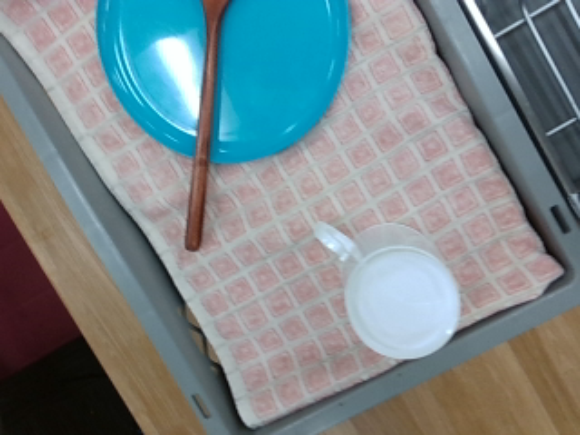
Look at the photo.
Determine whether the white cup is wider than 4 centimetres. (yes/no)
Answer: Yes
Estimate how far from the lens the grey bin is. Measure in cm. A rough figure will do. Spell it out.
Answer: Forty centimetres
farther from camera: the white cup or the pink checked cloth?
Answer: The pink checked cloth
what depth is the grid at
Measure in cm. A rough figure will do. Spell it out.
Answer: Forty-three centimetres
